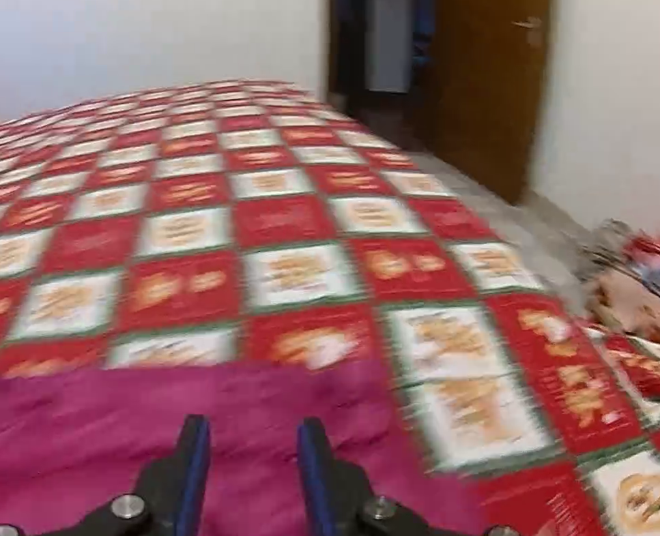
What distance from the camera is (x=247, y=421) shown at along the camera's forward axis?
199mm

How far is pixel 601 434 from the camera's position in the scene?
0.699 feet

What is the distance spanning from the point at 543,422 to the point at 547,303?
0.422ft

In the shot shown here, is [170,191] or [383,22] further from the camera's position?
[383,22]

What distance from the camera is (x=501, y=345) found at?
0.273 metres

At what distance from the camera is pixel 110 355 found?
0.805ft

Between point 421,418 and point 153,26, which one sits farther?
point 153,26

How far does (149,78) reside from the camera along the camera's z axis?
1800 mm

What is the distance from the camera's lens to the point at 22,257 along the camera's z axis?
33.9 centimetres

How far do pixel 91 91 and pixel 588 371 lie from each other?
7.167 ft

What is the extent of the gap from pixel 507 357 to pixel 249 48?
2100 mm

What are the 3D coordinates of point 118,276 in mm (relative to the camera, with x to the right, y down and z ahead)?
(-176, 4, 320)

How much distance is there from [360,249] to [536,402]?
19.4 centimetres

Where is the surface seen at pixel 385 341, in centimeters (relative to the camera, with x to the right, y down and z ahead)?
(3.7, 4.7, 27.1)

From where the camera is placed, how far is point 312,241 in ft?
1.216

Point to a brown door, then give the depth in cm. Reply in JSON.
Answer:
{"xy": [486, 20], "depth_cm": 195.4}

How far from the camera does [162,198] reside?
441 mm

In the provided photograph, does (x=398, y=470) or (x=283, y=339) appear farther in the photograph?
(x=283, y=339)
